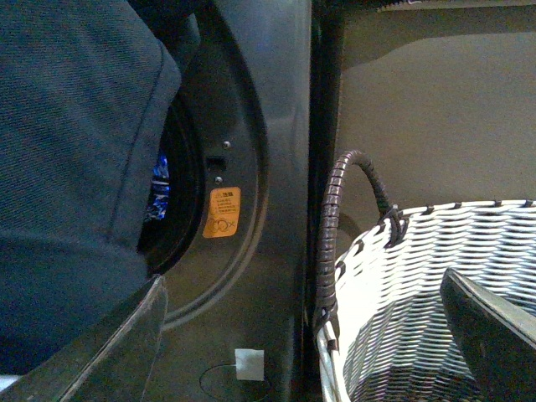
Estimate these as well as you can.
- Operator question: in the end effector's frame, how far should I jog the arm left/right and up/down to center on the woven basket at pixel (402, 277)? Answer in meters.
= 0.137 to the right, then 0.179 down
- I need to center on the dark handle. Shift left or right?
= right
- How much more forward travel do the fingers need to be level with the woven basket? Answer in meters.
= 0.198
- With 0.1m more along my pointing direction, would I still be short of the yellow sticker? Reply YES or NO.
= YES.
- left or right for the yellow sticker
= left
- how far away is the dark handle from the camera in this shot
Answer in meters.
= 0.200
